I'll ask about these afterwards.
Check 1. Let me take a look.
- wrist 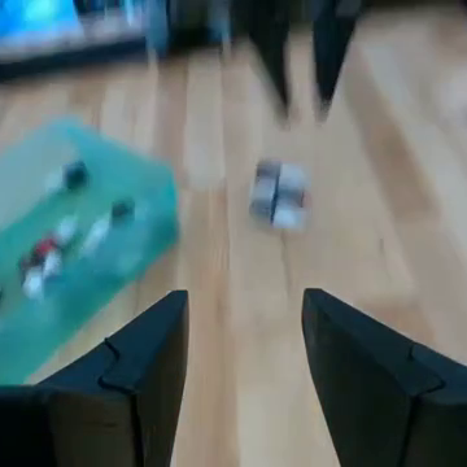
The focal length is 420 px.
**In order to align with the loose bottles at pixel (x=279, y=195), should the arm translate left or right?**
Right.

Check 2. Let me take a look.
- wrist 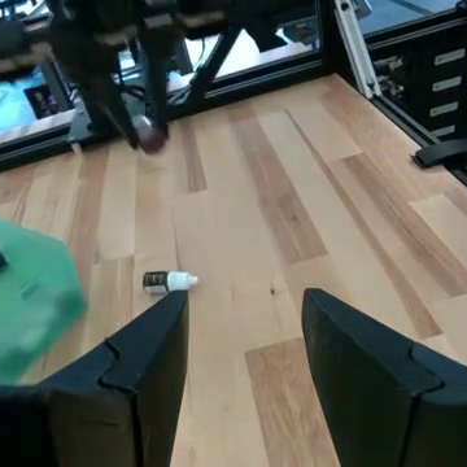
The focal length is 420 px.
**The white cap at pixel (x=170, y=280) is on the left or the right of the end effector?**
Left.

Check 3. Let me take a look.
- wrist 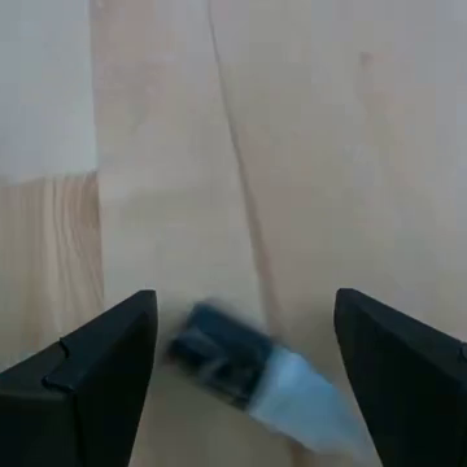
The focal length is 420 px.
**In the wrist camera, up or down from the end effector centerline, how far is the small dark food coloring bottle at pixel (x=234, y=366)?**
0.4 inches down.

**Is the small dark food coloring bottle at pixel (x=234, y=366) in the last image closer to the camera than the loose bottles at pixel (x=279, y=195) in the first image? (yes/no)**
Yes.

